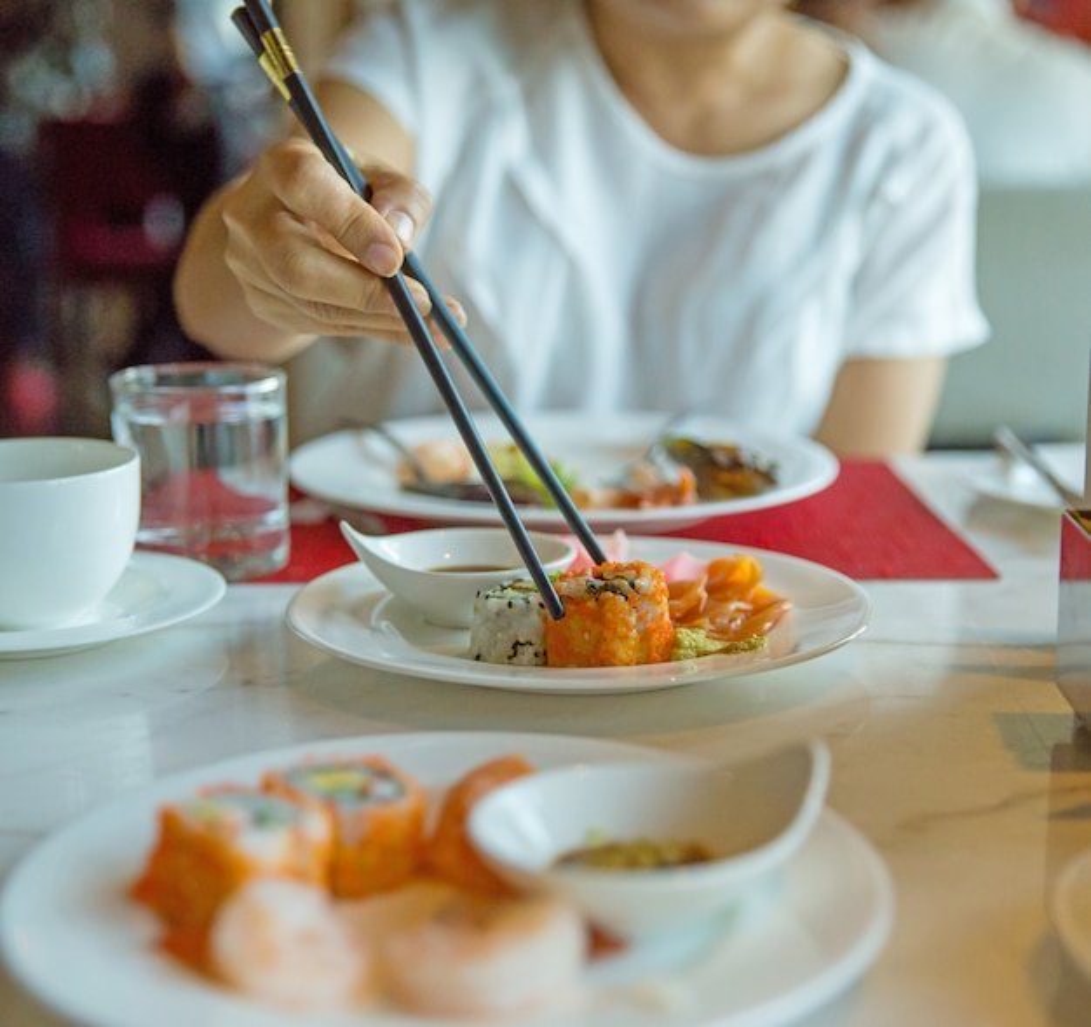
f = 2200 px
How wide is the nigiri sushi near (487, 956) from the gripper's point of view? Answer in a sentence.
A grasp on the nigiri sushi near (487, 956) requires a jaw opening of about 33 millimeters.
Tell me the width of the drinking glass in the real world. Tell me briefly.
The drinking glass is roughly 71 millimeters across.
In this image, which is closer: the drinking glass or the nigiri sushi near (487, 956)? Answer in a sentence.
Of the two, the drinking glass and the nigiri sushi near (487, 956), the one nearest the camera is the nigiri sushi.
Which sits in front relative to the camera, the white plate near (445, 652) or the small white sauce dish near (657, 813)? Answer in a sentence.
Of the white plate near (445, 652) and the small white sauce dish near (657, 813), nearest the camera position is the small white sauce dish.
